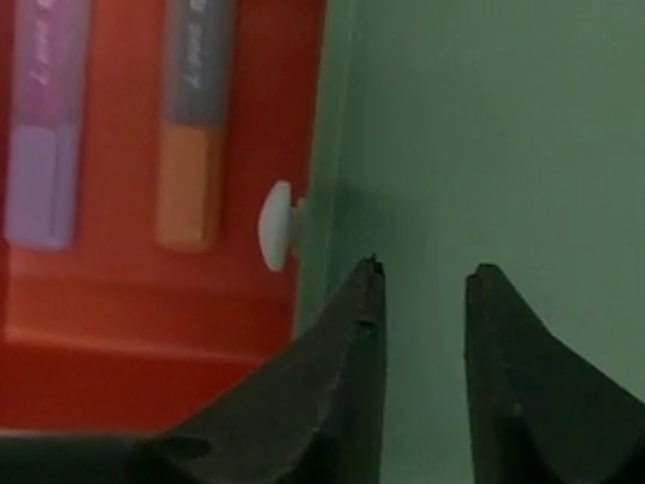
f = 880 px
**Question:** Compute the depth of pixel (128, 207) in camera coordinates. In millimeters, please. Format: JSON
**Answer:** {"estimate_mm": 326}

**Question:** Which of pixel (522, 364) and pixel (245, 218) is the camera farther from? Format: JSON
**Answer:** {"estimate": "pixel (245, 218)"}

**Question:** Which is the closer of the two, pixel (534, 265) or pixel (3, 122)? Format: JSON
**Answer:** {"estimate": "pixel (534, 265)"}

